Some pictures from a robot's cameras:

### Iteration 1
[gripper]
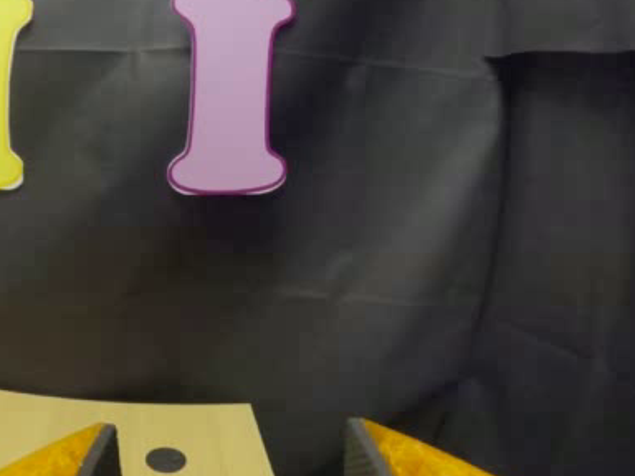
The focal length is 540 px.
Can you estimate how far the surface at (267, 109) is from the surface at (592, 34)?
~46.8 cm
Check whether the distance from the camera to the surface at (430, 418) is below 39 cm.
Nope
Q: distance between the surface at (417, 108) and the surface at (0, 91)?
~60.3 cm
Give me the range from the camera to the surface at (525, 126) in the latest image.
~74.9 cm
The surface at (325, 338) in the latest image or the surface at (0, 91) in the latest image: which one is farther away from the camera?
The surface at (325, 338) in the latest image

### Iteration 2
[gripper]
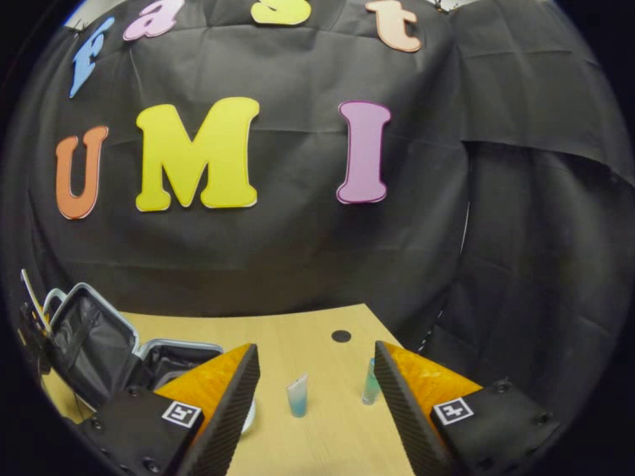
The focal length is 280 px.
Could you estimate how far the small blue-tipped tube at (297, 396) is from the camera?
~36.2 cm
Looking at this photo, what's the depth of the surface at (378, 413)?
~40.6 cm
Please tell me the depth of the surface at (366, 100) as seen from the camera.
~63.9 cm
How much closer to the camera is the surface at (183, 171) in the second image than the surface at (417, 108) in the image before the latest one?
14.2 cm

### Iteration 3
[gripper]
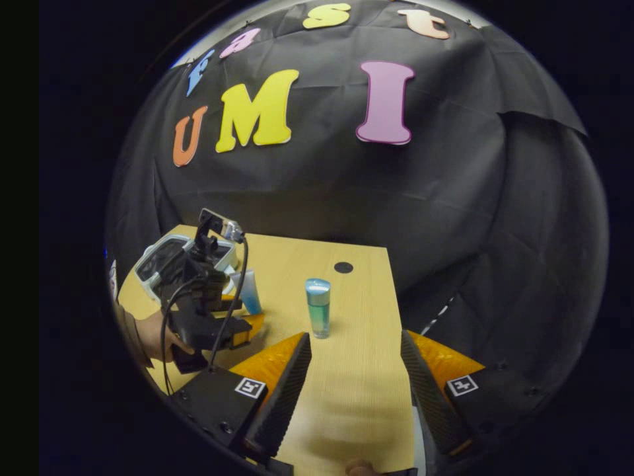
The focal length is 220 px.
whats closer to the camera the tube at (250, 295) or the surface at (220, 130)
The tube at (250, 295)
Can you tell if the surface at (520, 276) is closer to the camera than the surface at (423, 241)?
Yep
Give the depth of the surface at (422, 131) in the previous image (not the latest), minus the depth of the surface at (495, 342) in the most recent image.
33.3 cm

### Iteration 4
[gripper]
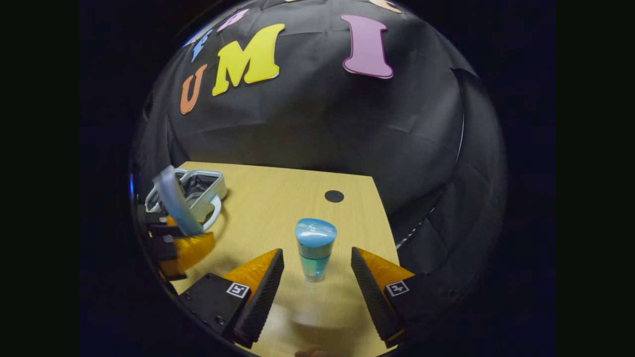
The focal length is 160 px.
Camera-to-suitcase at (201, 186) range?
~39.3 cm
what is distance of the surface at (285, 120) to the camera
~47.3 cm
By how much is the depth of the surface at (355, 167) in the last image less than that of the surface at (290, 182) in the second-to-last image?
10.4 cm
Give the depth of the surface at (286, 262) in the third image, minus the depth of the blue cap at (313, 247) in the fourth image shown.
49.5 cm

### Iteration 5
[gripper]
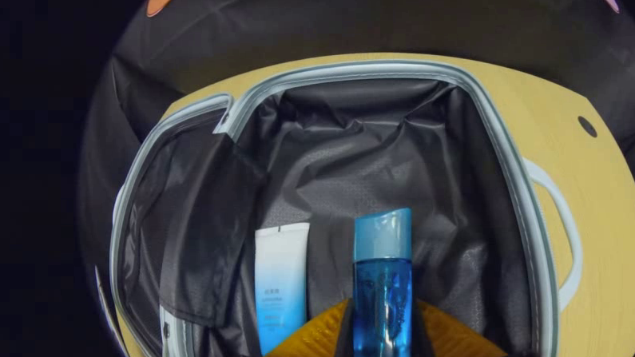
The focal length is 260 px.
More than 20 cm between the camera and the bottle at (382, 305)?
Nope
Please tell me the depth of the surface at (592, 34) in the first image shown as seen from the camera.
~56.8 cm
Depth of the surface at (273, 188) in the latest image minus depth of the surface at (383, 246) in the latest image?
~13.5 cm
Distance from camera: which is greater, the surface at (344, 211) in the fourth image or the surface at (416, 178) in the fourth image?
The surface at (416, 178) in the fourth image
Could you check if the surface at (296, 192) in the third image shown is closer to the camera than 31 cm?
Nope
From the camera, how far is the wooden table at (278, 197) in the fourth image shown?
~42.6 cm
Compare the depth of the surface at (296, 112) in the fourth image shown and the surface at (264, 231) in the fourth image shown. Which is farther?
The surface at (296, 112) in the fourth image shown
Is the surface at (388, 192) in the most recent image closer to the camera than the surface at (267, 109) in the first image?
Yep
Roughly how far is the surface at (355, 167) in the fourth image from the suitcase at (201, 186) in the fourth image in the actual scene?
~54.4 cm
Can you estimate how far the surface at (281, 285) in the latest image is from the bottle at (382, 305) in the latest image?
~11.1 cm
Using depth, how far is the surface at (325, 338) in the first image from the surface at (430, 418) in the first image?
~30.2 cm
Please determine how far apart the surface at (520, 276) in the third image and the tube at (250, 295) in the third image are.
~71.5 cm
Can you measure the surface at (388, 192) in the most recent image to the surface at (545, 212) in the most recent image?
~18.0 cm
